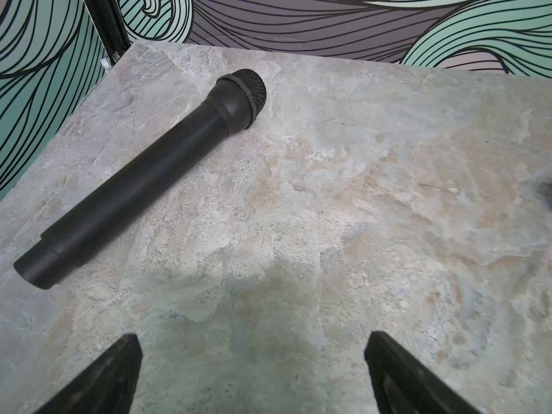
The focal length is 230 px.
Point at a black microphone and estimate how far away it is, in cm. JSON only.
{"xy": [89, 226], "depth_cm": 15.9}
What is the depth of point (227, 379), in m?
0.137
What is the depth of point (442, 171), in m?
0.223
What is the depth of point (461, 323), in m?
0.153
